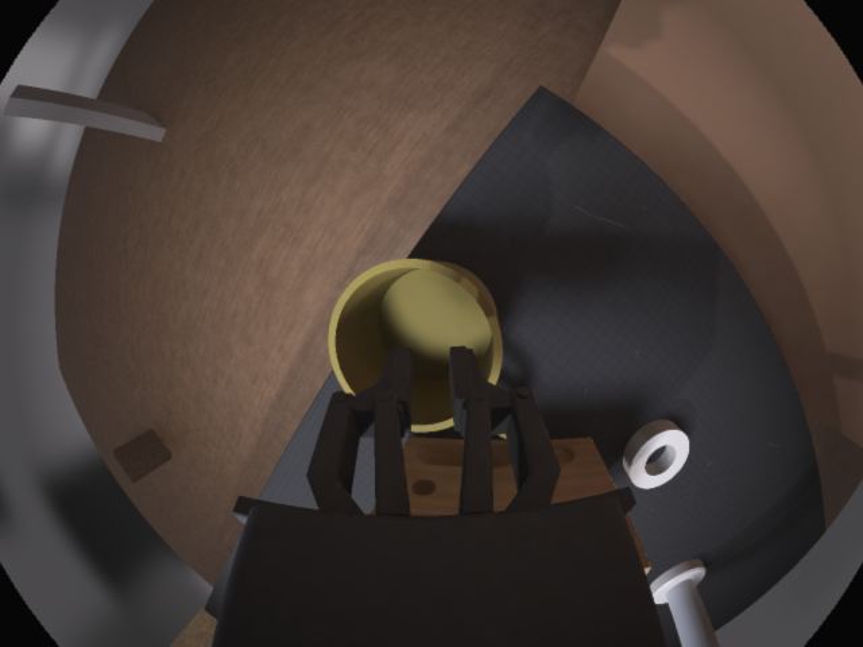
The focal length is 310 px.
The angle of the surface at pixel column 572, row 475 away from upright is 0°.
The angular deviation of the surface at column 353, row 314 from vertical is 0°.
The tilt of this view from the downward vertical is 15°.
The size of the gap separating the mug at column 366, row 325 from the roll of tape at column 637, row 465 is 0.112m.
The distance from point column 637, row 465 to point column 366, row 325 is 0.240m.
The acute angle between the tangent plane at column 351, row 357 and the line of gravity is 0°.
